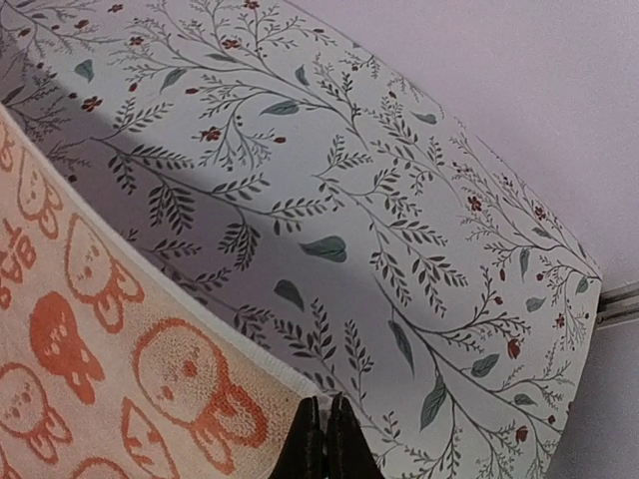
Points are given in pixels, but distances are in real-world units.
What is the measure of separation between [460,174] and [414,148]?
0.159 ft

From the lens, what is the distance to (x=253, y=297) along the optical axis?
7.85 inches

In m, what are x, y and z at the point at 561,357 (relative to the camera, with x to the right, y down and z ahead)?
(0.221, 0.111, 0.246)

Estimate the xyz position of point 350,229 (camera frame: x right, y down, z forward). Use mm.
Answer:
(20, -6, 232)

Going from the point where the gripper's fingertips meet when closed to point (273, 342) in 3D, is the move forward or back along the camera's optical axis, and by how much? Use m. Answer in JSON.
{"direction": "forward", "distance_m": 0.100}

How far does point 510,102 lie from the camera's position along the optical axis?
0.259 m

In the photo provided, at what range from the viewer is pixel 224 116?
9.37 inches

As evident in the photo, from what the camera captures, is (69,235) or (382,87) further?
(382,87)

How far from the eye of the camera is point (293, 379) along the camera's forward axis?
11.6cm

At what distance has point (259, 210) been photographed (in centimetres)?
22.0

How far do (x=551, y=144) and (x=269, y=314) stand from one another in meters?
0.286

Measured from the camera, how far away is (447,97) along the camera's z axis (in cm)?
29.9

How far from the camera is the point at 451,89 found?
11.40 inches

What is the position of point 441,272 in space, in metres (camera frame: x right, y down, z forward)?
(0.089, 0.026, 0.240)

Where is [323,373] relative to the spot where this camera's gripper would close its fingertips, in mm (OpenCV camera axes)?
(0, 30, 101)

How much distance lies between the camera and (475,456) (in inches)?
7.74

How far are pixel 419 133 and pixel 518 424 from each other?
26.3 centimetres

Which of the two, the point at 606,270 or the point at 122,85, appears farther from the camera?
the point at 606,270

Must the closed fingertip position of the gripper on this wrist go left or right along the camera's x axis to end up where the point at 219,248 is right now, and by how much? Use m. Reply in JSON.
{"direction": "left", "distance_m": 0.064}

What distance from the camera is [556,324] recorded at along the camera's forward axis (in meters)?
0.256

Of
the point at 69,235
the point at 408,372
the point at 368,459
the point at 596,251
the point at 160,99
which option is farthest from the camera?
the point at 596,251

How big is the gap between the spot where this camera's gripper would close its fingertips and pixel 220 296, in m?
0.119

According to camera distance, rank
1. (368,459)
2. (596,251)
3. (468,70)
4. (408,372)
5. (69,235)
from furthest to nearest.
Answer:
1. (596,251)
2. (468,70)
3. (408,372)
4. (69,235)
5. (368,459)

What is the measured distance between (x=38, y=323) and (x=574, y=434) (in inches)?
17.99

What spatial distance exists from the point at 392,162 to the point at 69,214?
0.763 ft

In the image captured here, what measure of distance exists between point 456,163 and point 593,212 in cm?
16.2

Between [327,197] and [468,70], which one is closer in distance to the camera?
[327,197]
